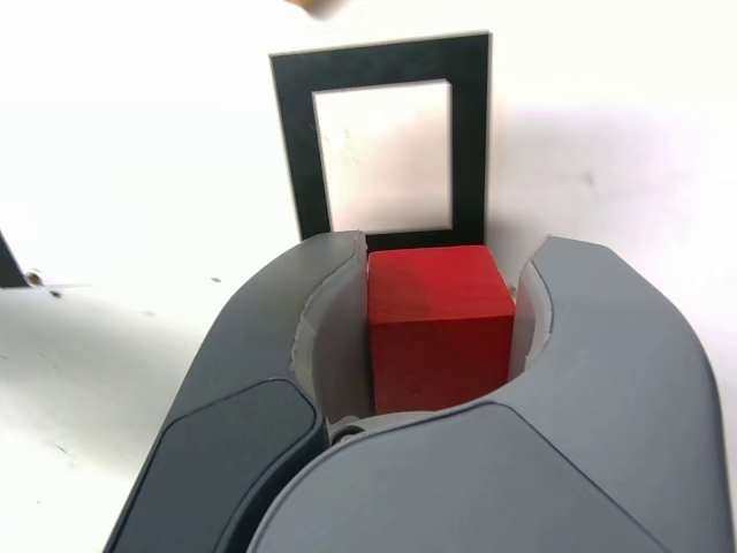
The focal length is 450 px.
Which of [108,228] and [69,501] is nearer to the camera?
[108,228]

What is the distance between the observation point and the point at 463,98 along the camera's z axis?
202mm

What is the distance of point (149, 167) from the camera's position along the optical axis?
0.742ft

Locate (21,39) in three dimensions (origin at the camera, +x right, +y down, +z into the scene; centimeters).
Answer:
(-15.5, -10.7, 20.2)

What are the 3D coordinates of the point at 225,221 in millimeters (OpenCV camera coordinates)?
(-74, -29, 237)

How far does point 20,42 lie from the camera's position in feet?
0.664

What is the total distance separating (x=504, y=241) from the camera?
233 millimetres

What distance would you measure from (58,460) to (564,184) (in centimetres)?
39.8

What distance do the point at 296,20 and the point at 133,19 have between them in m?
0.073

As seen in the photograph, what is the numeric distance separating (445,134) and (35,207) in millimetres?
220

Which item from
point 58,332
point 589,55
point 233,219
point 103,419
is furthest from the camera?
point 103,419

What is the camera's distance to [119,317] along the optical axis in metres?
0.272

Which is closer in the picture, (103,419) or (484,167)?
(484,167)

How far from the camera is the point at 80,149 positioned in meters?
0.224

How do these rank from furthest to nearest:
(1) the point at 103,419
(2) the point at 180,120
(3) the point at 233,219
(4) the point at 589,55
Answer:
(1) the point at 103,419, (3) the point at 233,219, (2) the point at 180,120, (4) the point at 589,55

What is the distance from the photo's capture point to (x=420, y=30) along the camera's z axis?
19.0 cm

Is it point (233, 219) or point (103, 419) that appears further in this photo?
point (103, 419)

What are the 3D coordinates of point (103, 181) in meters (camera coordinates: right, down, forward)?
(-0.136, -0.050, 0.231)

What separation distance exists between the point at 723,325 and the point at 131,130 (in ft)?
1.080

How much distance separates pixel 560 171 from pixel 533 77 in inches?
1.78

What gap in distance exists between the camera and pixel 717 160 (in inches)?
8.15

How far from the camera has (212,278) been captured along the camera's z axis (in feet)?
0.833

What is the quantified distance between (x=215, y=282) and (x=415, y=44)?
0.161m
